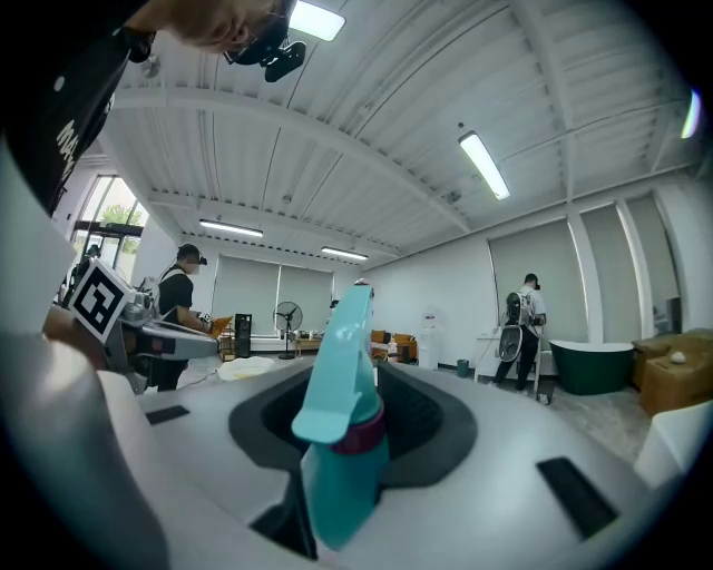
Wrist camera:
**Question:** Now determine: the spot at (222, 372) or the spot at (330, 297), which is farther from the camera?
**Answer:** the spot at (330, 297)

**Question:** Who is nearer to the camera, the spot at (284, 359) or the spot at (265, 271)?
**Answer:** the spot at (284, 359)

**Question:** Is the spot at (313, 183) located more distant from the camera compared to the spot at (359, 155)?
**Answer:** yes

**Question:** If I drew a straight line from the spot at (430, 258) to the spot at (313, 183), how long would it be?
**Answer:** around 2.96 m

